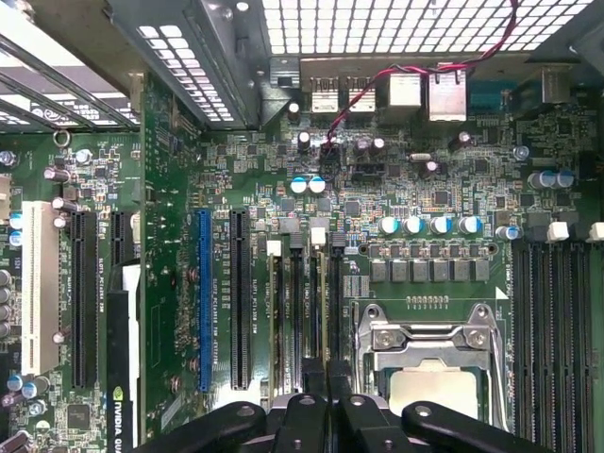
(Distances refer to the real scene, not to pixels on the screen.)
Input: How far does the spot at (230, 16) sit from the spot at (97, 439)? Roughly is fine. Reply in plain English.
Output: ~210 millimetres
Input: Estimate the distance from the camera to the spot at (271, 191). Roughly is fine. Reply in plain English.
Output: 195 millimetres or so.
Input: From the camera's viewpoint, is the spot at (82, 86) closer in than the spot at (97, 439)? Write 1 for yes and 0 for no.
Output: 1
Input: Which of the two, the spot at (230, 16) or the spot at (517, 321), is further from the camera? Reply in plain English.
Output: I'd go with the spot at (517, 321).
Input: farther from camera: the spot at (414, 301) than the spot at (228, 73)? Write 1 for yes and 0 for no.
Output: 1
